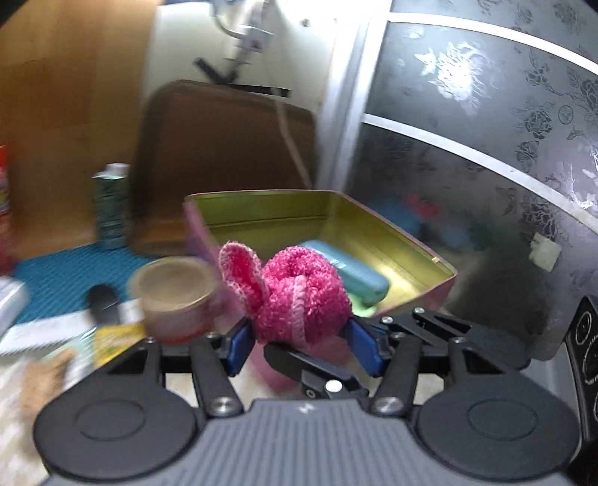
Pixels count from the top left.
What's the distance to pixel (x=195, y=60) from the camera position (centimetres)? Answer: roughly 36 centimetres
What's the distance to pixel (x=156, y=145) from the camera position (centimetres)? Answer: roughly 39 centimetres
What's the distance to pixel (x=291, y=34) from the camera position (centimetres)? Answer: roughly 45 centimetres
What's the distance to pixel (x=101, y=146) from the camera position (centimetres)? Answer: roughly 33 centimetres
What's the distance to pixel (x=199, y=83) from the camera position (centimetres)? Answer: roughly 39 centimetres
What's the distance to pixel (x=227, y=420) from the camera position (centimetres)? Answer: roughly 5 centimetres
